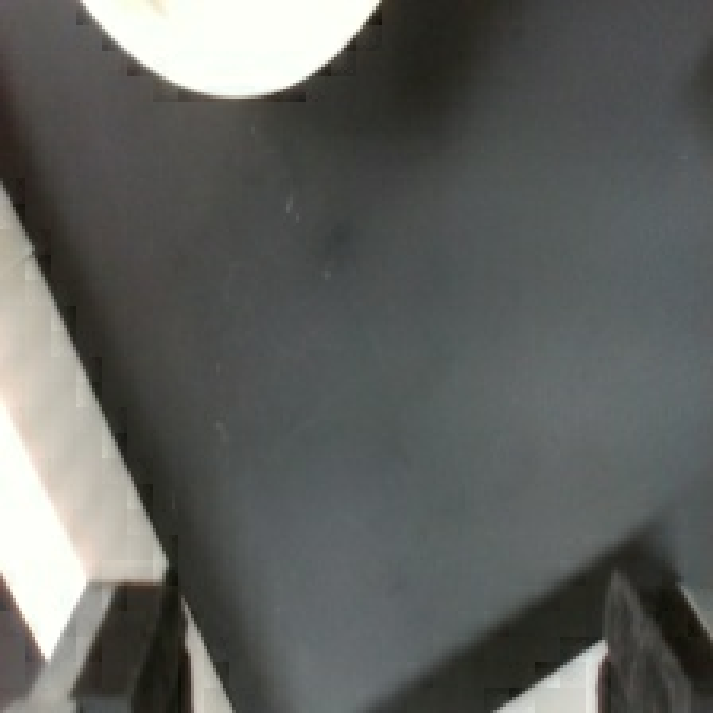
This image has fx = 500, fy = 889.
- closer to camera (point (370,253) vs point (345,682)): point (370,253)
- point (472,310) depth estimate (cm): 15.1
- depth at point (211,163) (cm): 14.4
- point (335,358) distance from lens (cm): 15.5
- Euclidean point (335,358)–point (370,253) (cm): 2.2
- measured distance point (227,345) to point (211,163) (cm): 3.1
- point (39,380) camera range (cm): 14.1
